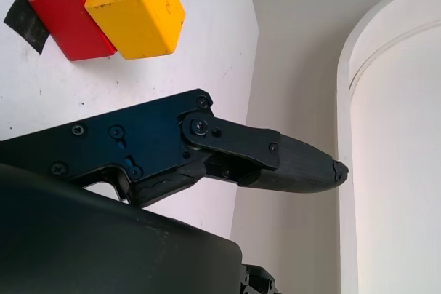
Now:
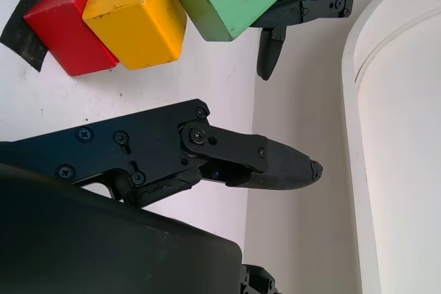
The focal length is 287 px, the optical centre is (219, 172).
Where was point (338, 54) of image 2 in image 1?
[335, 58]
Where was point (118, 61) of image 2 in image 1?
[115, 50]
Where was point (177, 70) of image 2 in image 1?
[175, 63]
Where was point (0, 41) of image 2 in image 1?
[5, 22]
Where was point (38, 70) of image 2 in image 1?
[39, 53]
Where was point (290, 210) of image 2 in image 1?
[277, 207]
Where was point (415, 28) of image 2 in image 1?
[411, 39]
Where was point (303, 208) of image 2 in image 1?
[289, 206]
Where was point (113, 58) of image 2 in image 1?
[111, 47]
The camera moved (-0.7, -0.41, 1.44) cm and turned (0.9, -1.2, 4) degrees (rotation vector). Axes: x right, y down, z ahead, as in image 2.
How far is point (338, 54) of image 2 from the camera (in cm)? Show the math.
Same point in image 1: (335, 58)
Lens distortion: small
Corrected for the turn = (335, 58) rotated by (-0.9, 1.2, -4) degrees = (333, 54)
Disparity in x = 333 - 338 = -5 px, too small to triangulate
Estimated depth ≈ 76.4 cm
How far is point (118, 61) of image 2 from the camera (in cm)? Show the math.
Same point in image 1: (115, 50)
Lens distortion: small
Corrected for the turn = (115, 50) rotated by (-0.9, 1.2, -4) degrees = (114, 63)
Disparity in x = 114 - 118 = -4 px, too small to triangulate
Estimated depth ≈ 21.3 cm
